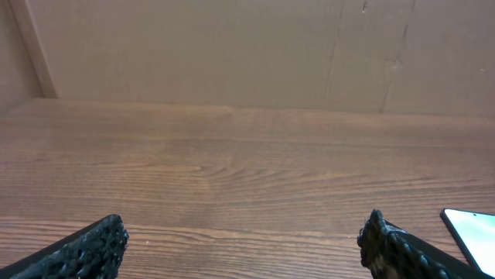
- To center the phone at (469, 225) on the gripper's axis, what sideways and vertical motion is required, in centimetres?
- right by 27.3 centimetres, down by 15.6 centimetres
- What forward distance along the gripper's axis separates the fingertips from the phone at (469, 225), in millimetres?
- 158 millimetres
